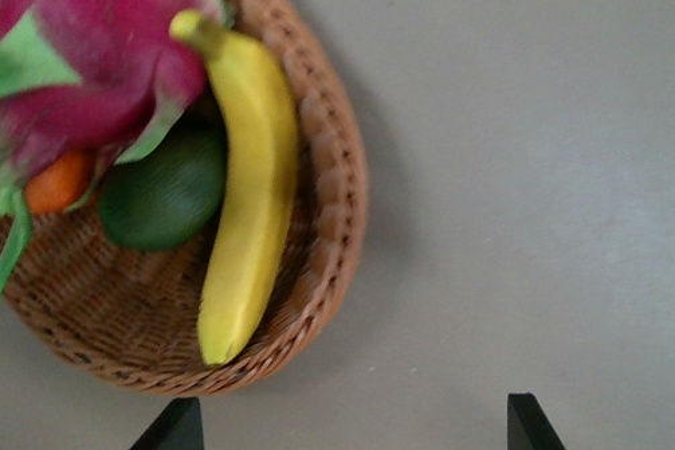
**Question:** Which side of the gripper, left or right, faces away from the banana in the camera image?
**Answer:** right

**Question:** To spot the wicker basket at [113, 309] near the end of an edge-to-edge sweep of the photo, should the sweep begin at the right or left edge?
**Answer:** right

**Question:** Suppose the wicker basket at [113, 309] gets bumped leftward in the photo. Does that move it toward the centre?
**Answer:** no

